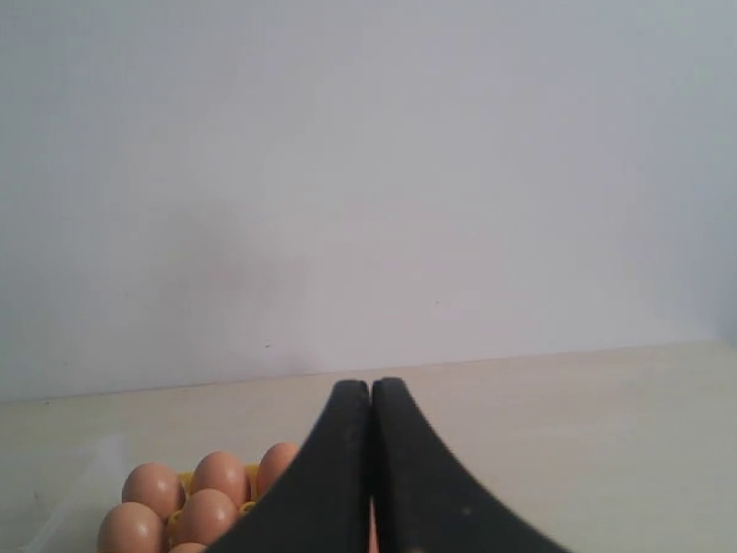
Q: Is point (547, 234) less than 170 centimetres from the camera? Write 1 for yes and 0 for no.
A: 1
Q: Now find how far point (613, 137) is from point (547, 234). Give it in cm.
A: approx 12.5 centimetres
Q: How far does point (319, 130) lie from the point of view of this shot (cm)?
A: 64.5 centimetres or so.
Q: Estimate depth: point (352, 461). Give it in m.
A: I'd estimate 0.087 metres.
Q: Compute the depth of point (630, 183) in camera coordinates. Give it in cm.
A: Maybe 67.3 centimetres.
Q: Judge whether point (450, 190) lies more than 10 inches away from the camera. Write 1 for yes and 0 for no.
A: 1
